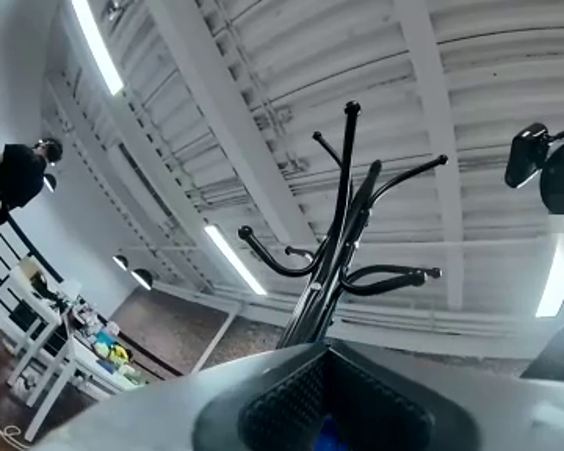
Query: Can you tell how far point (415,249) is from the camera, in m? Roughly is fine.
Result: 2.16 metres from the camera.
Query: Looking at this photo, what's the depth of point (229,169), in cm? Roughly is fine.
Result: Its depth is about 280 centimetres.
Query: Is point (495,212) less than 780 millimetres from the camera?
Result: no
